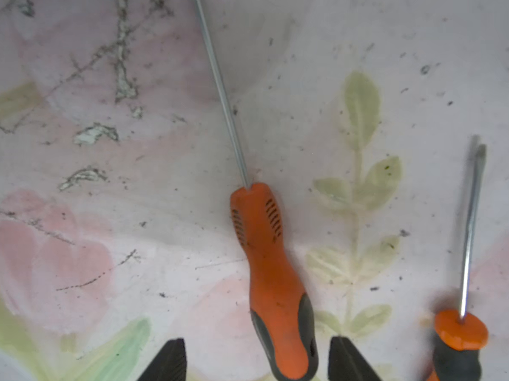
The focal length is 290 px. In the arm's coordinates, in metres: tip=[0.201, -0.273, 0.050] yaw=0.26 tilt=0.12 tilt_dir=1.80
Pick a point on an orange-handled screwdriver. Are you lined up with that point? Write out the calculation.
Orange-handled screwdriver: at (274, 289)
Spot straight below the gripper: (257, 313)
Offset right in the picture ≈ 0.006 m
Offset up in the picture ≈ 0.009 m
Picture right, in the arm's axes = (cos(yaw), sin(yaw)) = (cos(0.26), sin(0.26)) = (0.966, 0.257)
Picture up, in the arm's axes = (-sin(yaw), cos(yaw)) = (-0.257, 0.966)
Move = offset right × picture right + offset up × picture up = 0.006 × (0.966, 0.257) + 0.009 × (-0.257, 0.966) = (0.003, 0.010) m
Target = tip + move = (0.201, -0.273) + (0.003, 0.010) = (0.204, -0.263) m
Distance to move = √(0.003² + 0.010²) = 0.010 m
Lined up (within 0.02 m)? 0.010 < 0.02, so yes
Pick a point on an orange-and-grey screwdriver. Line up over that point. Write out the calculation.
Orange-and-grey screwdriver: at (457, 368)
Spot straight below the gripper: (257, 313)
Offset right in the picture ≈ 0.089 m
Offset up in the picture ≈ -0.032 m
Picture right, in the arm's axes = (cos(yaw), sin(yaw)) = (cos(0.26), sin(0.26)) = (0.966, 0.257)
Picture up, in the arm's axes = (-sin(yaw), cos(yaw)) = (-0.257, 0.966)
Move = offset right × picture right + offset up × picture up = 0.089 × (0.966, 0.257) + (-0.032) × (-0.257, 0.966) = (0.094, -0.008) m
Target = tip + move = (0.201, -0.273) + (0.094, -0.008) = (0.295, -0.281) m
Distance to move = √(0.094² + (-0.008)²) = 0.094 m
Lined up already (within 0.02 m)? 0.094 ≥ 0.02, so no
